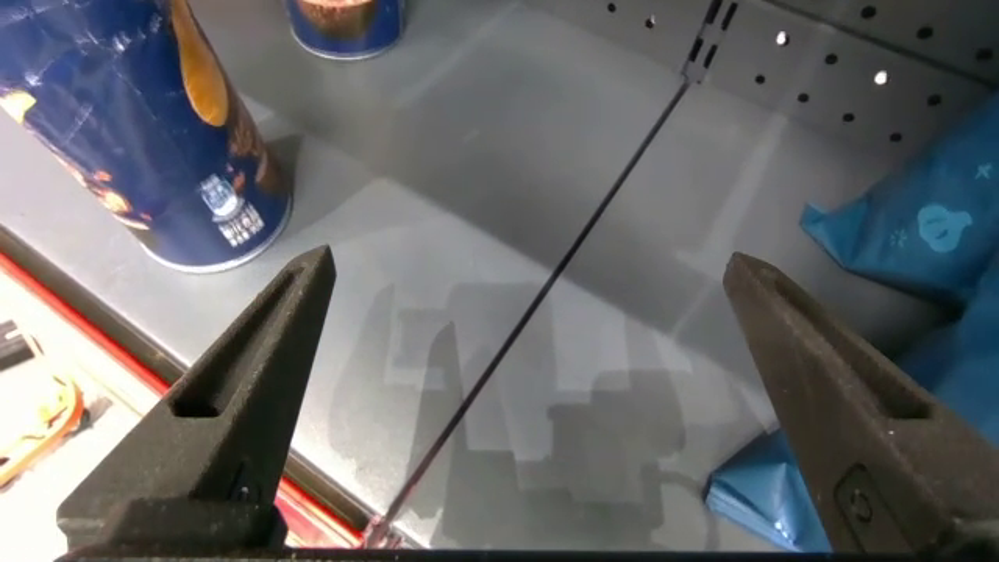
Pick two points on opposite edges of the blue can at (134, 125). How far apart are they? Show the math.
Actual span ≈ 5.9 cm
Opposite edges: (64, 164), (226, 76)
Span in the image = sqrt((226 - 64)^2 + (164 - 76)^2) = 184 px
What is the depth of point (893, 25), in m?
0.246
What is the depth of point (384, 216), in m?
0.263
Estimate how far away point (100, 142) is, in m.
0.160
